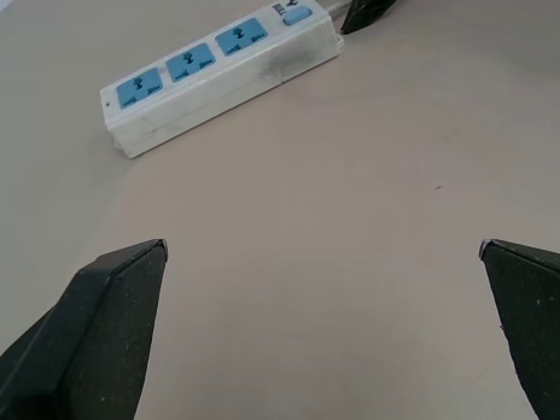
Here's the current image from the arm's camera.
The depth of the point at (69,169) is 36 centimeters.
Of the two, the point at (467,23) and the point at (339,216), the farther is the point at (467,23).
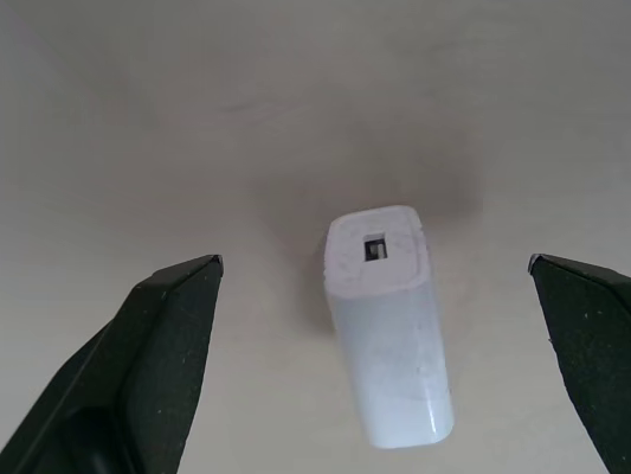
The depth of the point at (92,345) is 7 centimeters.
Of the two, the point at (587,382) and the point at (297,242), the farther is the point at (297,242).
